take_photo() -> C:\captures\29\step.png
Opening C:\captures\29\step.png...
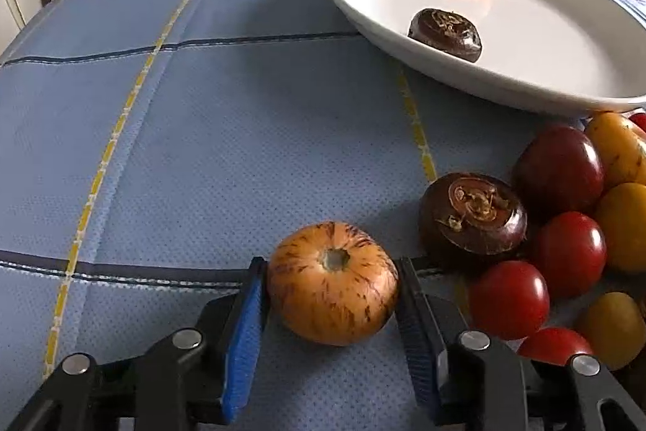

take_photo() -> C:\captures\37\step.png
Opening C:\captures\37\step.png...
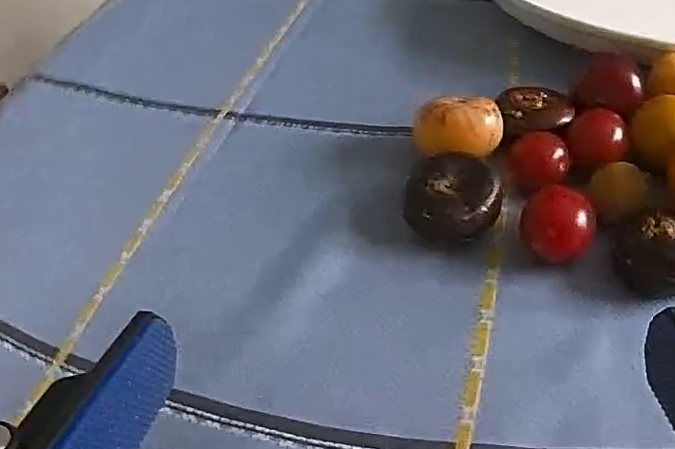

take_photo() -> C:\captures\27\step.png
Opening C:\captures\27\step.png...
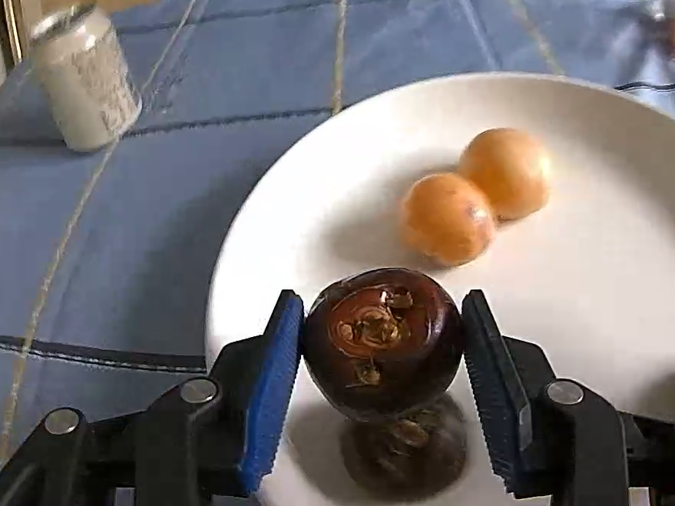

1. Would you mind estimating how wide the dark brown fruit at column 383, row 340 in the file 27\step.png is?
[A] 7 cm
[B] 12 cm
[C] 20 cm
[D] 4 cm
[D] 4 cm
